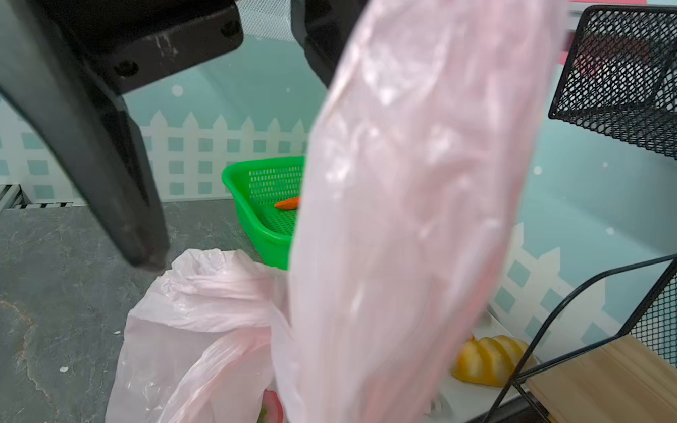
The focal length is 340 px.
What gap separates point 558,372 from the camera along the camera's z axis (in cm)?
27.9

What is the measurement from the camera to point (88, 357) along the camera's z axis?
0.38 m

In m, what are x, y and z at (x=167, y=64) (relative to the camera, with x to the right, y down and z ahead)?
(-0.063, -0.051, 0.121)

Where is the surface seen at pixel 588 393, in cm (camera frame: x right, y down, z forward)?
(18.7, 12.7, 26.7)

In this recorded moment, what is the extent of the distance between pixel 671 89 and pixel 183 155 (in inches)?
30.21

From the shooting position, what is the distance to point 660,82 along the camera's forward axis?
34.1 cm

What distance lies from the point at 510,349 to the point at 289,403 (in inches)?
18.66

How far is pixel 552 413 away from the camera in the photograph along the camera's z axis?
25.1 centimetres

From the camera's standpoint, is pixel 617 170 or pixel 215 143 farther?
pixel 215 143

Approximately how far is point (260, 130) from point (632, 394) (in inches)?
27.86

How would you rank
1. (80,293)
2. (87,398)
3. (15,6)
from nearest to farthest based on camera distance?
1. (15,6)
2. (87,398)
3. (80,293)

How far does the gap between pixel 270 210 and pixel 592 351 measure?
55.1 centimetres

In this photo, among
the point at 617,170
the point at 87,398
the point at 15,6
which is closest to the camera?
the point at 15,6

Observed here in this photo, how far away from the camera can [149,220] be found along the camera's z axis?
0.08 m

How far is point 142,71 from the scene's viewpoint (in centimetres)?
11.7

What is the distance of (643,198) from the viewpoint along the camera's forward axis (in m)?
0.39

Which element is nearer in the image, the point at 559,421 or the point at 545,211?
the point at 559,421

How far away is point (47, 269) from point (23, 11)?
0.56 metres

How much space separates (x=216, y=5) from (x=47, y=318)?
477 mm

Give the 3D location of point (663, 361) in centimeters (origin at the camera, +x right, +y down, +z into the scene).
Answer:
(28.3, 12.2, 31.3)

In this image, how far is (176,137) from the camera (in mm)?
698

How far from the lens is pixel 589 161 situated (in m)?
0.44

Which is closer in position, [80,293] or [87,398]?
[87,398]
